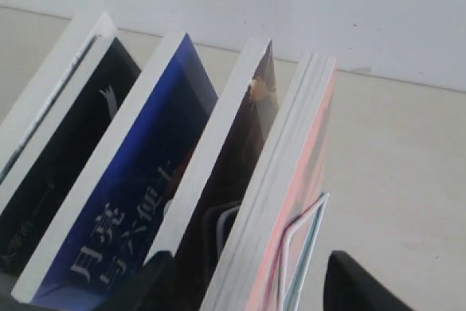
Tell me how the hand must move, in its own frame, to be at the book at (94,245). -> 2.8 inches left; 0.8 inches down; 2.2 inches forward
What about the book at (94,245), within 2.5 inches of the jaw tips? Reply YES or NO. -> NO
